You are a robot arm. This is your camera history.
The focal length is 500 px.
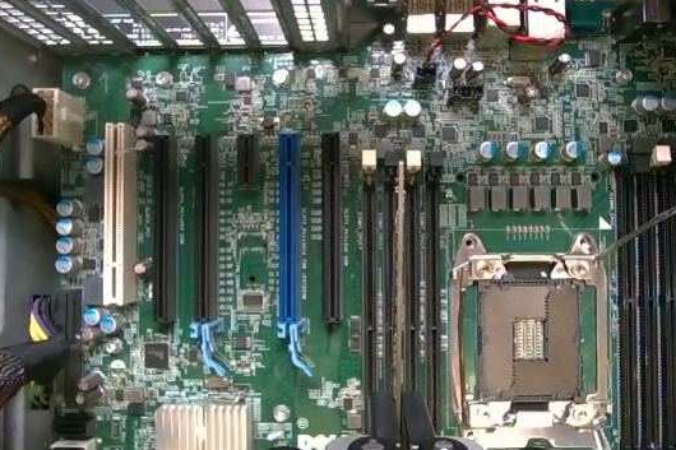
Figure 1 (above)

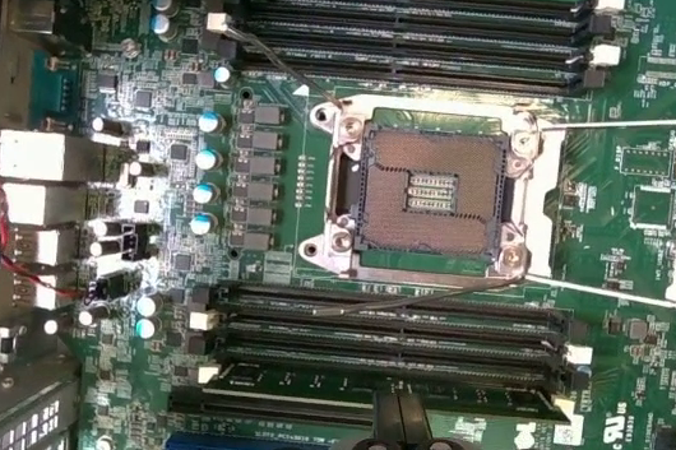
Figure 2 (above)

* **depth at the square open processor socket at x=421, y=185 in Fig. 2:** 20.9 centimeters.
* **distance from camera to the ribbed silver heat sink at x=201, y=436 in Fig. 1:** 23.9 centimeters.
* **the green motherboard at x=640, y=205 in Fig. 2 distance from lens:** 20.7 centimeters.
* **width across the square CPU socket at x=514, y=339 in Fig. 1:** 4.9 centimeters.
